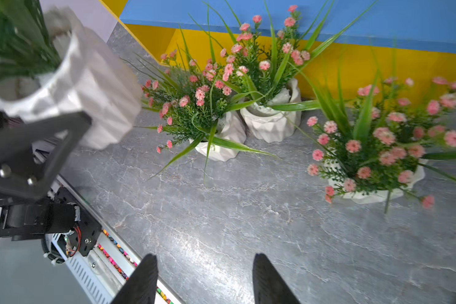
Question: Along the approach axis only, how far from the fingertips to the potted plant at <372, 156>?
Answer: 0.099 m

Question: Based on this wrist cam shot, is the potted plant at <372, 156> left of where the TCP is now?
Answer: no

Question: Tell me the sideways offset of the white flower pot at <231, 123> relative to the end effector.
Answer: right: 0.040 m

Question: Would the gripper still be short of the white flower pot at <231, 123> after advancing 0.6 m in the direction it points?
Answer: no

